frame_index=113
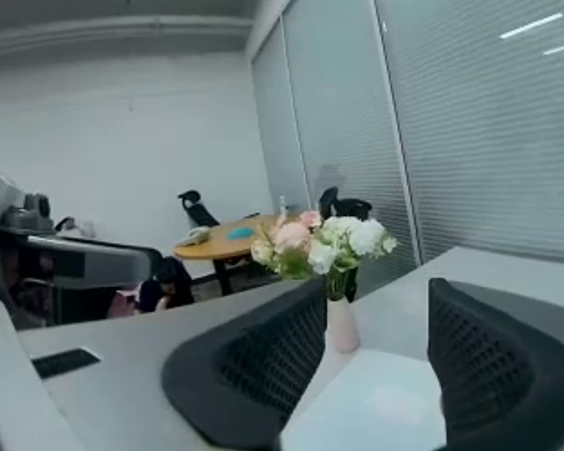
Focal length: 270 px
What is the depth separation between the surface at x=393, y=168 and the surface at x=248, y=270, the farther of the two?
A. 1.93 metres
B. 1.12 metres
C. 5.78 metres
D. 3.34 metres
A
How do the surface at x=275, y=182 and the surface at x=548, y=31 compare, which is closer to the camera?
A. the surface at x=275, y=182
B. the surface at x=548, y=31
B
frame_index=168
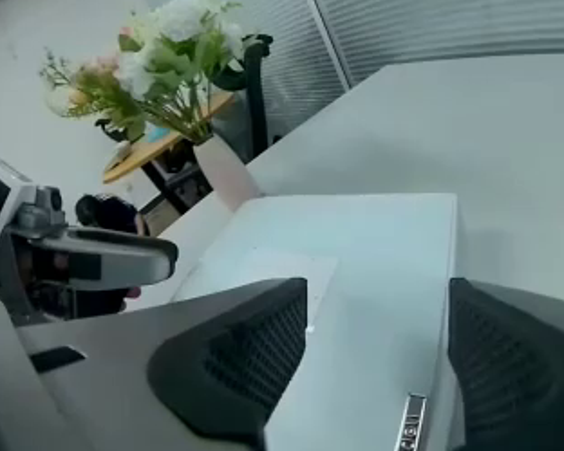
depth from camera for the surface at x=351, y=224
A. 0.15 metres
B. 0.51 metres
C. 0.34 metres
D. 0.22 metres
D
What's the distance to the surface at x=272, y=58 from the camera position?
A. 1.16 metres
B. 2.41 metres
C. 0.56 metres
A
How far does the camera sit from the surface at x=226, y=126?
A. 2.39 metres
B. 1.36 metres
A
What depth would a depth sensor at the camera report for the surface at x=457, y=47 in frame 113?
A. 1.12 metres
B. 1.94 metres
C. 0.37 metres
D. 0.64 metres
D
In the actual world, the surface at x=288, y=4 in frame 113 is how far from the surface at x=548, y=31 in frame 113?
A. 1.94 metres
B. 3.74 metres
A
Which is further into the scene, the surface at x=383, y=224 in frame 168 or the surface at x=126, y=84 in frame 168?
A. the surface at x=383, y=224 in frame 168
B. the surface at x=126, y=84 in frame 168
B
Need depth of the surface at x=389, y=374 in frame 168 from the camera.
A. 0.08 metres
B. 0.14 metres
B
